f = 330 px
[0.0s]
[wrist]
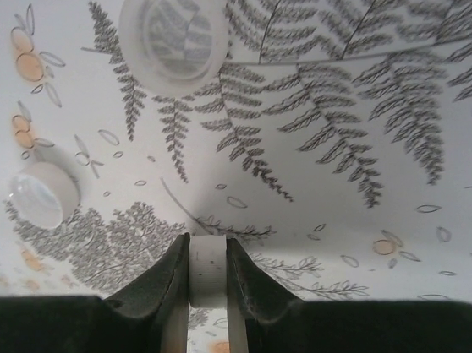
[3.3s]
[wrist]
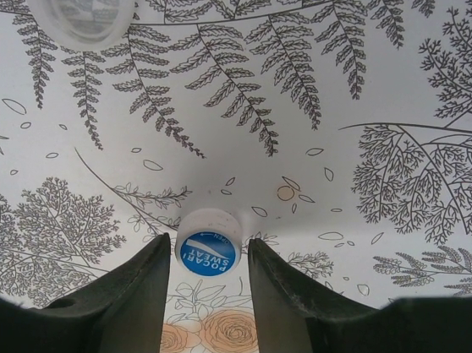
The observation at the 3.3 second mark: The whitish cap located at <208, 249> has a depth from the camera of 14 centimetres.
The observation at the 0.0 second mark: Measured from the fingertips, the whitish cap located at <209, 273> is 2 centimetres away.
